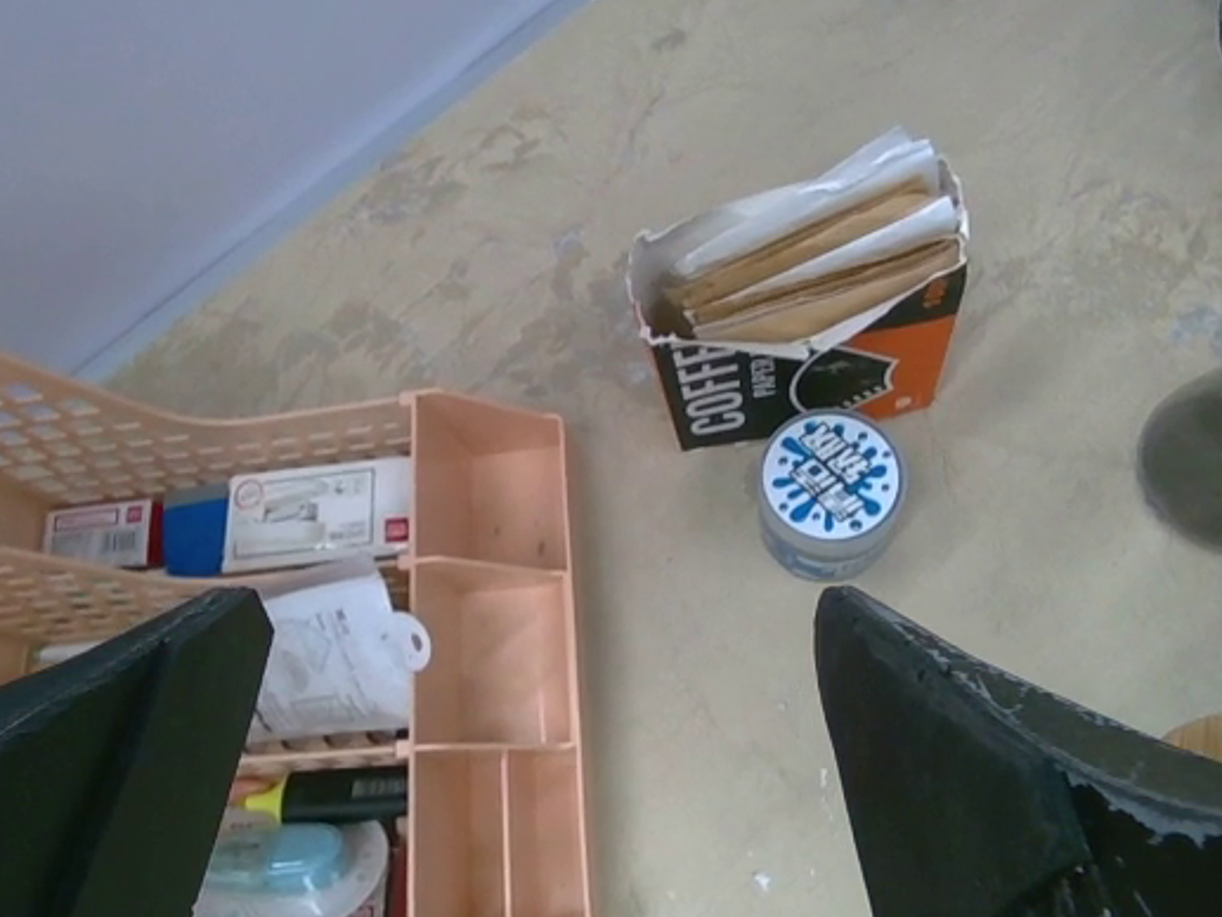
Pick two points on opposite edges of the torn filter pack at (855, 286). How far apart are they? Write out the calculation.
Real size ≈ 13.2 cm
Edge pixels: (655, 357), (965, 248)
Size in pixels = √((965 − 655)² + (357 − 248)²) = 329 px
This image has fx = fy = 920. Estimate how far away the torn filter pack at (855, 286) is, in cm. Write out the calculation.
Distance from the camera = focal length × real size / size in pixels = 920 × 13.2 / 329 = 36.9 cm
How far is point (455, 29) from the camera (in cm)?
61.6
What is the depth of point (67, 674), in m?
0.101
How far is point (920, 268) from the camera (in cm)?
37.3
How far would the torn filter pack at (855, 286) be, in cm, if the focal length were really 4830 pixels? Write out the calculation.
Distance from the camera = focal length × real size / size in pixels = 4830 × 13.2 / 329 = 193.8 cm
